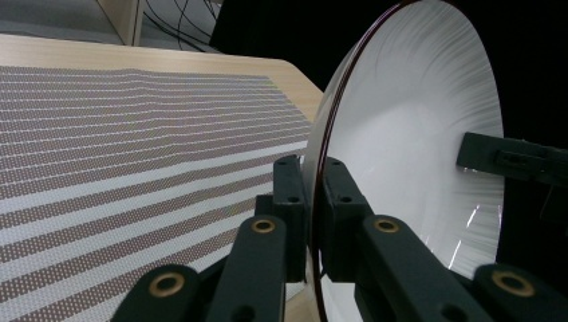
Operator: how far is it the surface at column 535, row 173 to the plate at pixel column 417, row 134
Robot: 7.6 centimeters
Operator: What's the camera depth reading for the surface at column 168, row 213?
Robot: 23.3 centimeters
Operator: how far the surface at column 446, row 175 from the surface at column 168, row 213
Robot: 20.8 centimeters
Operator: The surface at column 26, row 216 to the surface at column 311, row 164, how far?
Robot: 20.2 centimeters
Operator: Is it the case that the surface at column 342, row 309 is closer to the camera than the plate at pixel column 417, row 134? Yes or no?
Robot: Yes
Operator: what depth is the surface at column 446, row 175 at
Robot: 19.1 centimeters
